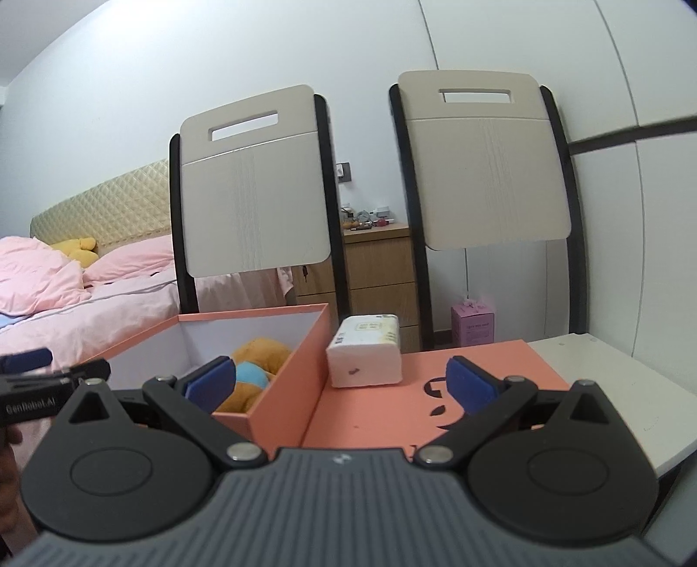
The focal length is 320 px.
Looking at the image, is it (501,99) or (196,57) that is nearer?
(501,99)

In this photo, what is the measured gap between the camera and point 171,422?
0.067 meters

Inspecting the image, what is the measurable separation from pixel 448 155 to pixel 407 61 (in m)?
1.097

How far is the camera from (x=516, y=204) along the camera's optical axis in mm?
496

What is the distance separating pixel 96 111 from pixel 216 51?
2.809 feet

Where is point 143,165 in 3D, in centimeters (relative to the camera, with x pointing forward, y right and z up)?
(140.0, -100.7, 59.9)

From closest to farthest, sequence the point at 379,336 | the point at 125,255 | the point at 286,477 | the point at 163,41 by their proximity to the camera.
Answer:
1. the point at 286,477
2. the point at 379,336
3. the point at 125,255
4. the point at 163,41

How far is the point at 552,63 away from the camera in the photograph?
0.441m

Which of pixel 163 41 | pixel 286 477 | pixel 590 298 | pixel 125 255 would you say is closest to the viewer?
pixel 286 477

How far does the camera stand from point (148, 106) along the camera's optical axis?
1.352 meters

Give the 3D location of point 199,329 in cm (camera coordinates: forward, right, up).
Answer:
(56.4, -25.7, -9.1)

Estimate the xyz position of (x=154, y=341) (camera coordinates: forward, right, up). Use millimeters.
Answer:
(491, -314, -104)

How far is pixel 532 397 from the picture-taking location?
0.074 meters

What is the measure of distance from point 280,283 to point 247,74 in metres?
1.037

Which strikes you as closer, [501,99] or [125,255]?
[501,99]

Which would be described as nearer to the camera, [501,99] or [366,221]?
[501,99]

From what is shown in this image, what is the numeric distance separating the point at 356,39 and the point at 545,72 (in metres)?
1.094

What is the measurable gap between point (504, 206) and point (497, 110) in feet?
0.606

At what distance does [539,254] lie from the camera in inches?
28.07

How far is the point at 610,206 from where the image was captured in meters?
0.390

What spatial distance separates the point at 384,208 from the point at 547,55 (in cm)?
96.5

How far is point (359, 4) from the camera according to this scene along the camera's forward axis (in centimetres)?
119.2

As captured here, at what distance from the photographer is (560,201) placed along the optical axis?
19.03 inches
